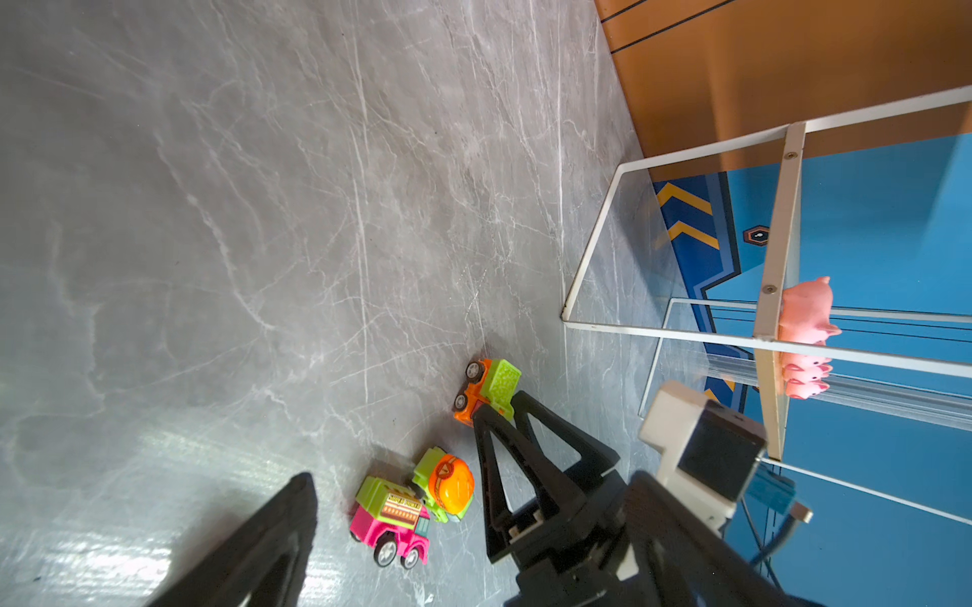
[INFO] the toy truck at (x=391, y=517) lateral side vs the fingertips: Left.
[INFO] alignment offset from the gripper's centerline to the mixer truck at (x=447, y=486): Left by 1.4cm, then down by 9.8cm.
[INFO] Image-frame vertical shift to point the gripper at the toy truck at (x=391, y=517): Down.
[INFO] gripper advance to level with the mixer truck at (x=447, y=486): 7.3cm.
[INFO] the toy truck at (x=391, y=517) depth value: 18.7cm.
